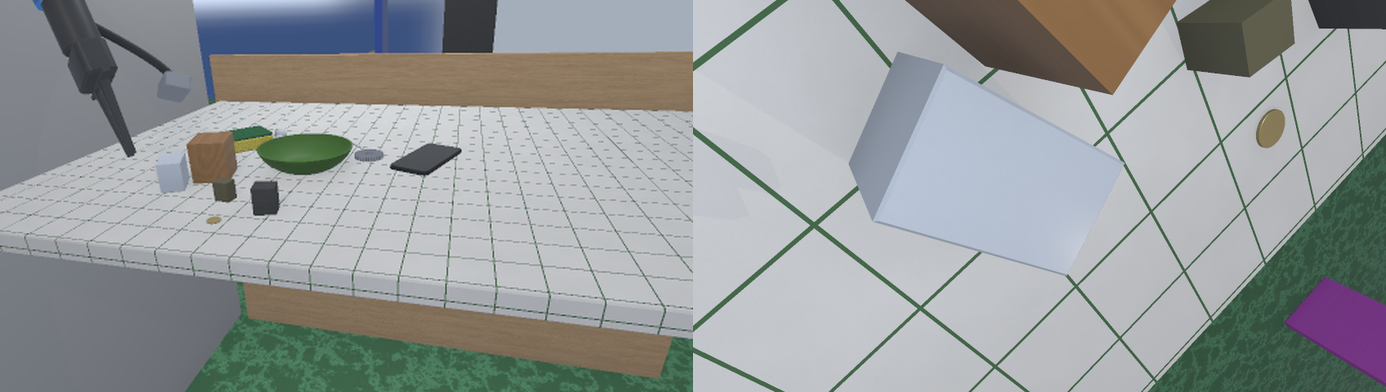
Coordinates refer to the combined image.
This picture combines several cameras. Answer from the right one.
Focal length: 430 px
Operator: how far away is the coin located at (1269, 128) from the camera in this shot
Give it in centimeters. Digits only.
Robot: 21.5
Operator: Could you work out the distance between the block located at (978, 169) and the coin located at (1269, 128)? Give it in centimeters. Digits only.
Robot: 17.7
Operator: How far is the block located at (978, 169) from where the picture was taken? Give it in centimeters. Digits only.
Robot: 9.6
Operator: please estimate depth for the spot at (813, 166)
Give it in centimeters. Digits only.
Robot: 12.3
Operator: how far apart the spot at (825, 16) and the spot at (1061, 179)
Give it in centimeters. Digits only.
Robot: 7.5
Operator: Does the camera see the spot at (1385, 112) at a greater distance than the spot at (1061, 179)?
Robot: Yes.
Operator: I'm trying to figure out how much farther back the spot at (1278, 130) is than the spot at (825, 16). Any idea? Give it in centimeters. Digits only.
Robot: 10.6
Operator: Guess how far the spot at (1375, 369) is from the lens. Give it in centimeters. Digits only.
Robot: 180.4
